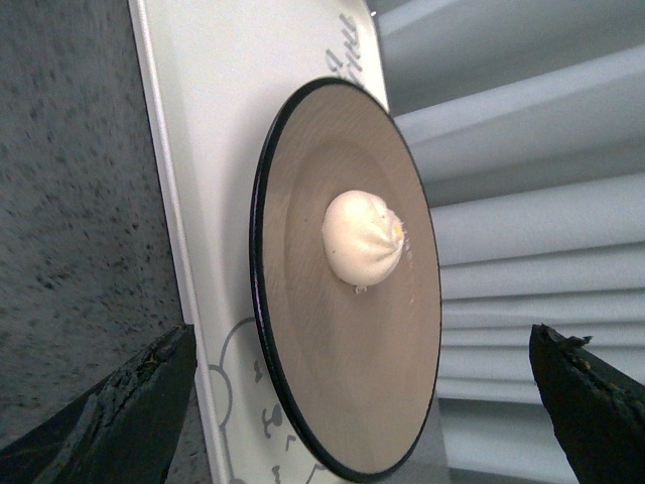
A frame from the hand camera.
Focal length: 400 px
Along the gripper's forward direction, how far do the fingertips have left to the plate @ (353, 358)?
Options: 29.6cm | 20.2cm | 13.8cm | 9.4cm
9.4cm
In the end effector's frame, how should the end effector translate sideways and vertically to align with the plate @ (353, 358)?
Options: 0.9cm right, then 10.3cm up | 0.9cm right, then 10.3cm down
0.9cm right, then 10.3cm down
